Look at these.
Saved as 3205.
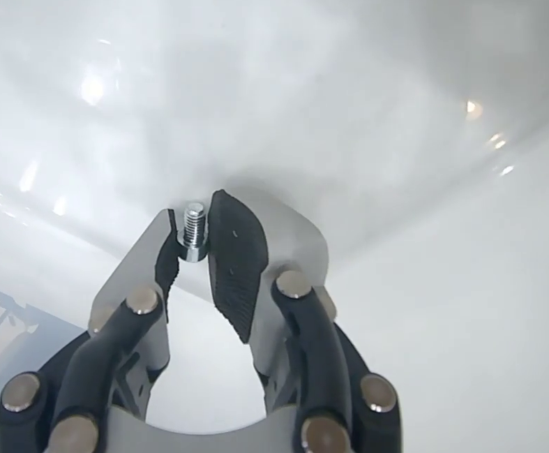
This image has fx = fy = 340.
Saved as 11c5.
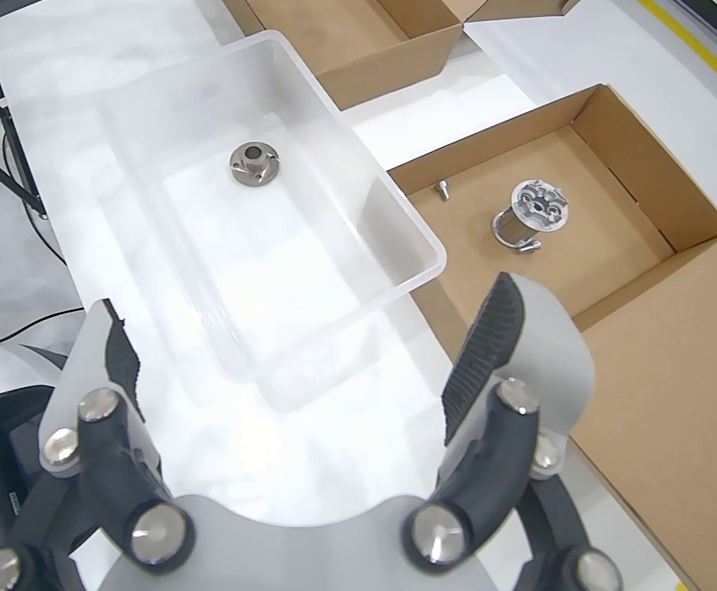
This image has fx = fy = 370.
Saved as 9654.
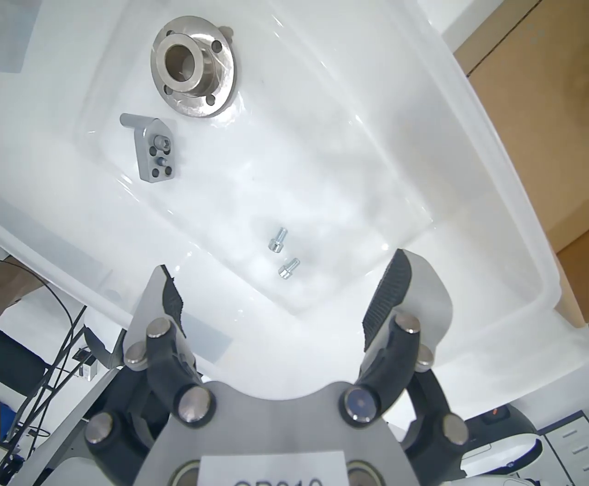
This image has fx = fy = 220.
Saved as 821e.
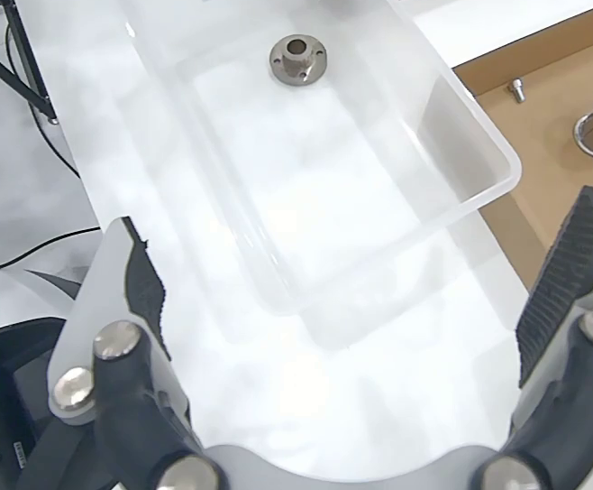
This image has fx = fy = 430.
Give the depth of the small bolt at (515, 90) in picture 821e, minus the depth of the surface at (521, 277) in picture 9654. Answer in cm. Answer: 16.9cm
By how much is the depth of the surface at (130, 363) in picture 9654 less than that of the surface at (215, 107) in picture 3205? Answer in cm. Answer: 3.5cm
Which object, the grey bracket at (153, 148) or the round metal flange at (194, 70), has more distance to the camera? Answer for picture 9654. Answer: The grey bracket
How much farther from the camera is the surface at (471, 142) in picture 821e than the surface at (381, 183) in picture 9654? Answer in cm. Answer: 13.4cm
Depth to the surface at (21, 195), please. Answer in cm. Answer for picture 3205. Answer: 13.1cm
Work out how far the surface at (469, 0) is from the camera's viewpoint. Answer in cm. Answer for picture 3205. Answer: 9.5cm
